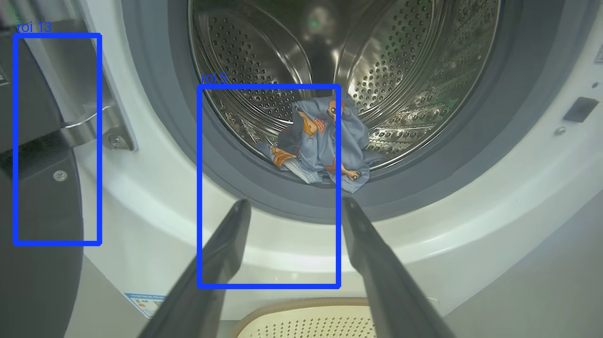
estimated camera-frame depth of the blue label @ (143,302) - 0.35 m
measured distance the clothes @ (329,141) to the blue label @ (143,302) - 0.38 m
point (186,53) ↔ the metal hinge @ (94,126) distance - 0.08 m
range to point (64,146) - 0.14 m
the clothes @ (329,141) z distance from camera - 0.28 m
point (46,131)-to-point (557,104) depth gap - 0.05 m
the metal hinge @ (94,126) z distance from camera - 0.15 m
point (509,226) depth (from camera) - 0.26 m
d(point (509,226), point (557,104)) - 0.15 m
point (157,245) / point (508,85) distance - 0.38 m
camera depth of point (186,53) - 0.17 m
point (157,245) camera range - 0.25 m
